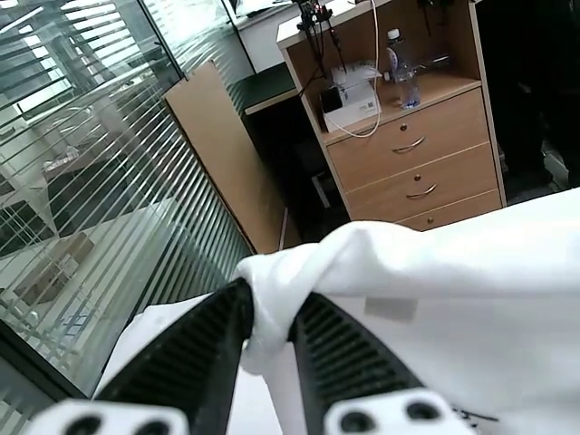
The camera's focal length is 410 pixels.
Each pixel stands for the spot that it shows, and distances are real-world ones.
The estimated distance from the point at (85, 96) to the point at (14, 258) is 15.7 inches.
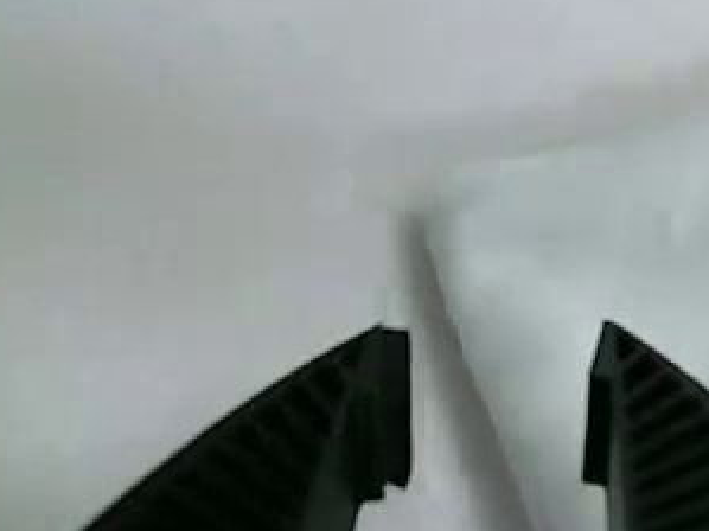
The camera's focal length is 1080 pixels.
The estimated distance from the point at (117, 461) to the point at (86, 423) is 0.3 inches.
